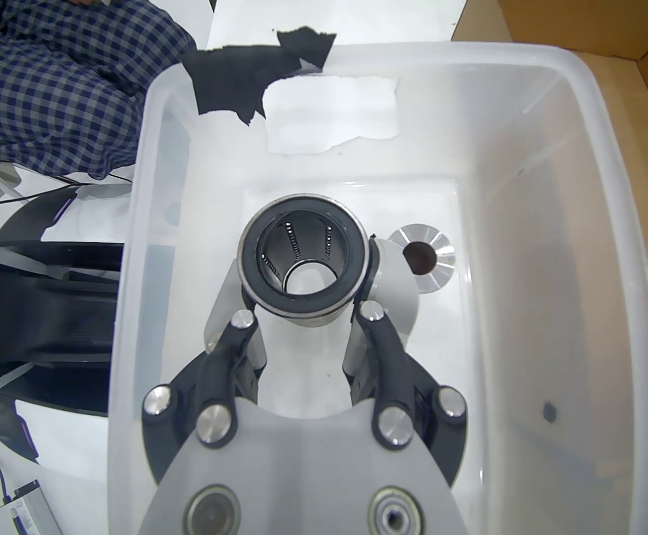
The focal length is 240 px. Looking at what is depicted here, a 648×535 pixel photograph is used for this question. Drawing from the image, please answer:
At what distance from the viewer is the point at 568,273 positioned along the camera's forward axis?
9.9 centimetres

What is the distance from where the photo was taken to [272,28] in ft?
0.756

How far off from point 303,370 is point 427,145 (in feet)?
0.564

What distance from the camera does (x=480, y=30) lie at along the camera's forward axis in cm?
15.7

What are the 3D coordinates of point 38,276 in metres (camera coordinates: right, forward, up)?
(-0.533, 0.450, -0.038)

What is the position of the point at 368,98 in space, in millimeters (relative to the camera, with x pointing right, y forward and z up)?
(29, 117, 79)

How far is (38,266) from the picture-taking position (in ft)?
1.516

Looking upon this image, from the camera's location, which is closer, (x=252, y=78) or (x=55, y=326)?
(x=252, y=78)

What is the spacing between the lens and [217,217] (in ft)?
0.590

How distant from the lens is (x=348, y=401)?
0.164m

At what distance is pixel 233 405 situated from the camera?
0.203 ft

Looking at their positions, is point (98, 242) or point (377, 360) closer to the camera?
point (377, 360)

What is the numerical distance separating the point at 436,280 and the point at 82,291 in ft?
2.105

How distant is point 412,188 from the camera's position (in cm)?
18.4

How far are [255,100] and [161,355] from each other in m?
0.125

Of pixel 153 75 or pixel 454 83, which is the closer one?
pixel 454 83

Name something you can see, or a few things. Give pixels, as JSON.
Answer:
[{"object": "bin", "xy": [598, 102]}, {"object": "steel linear bearing", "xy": [304, 264]}]

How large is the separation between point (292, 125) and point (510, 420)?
215mm
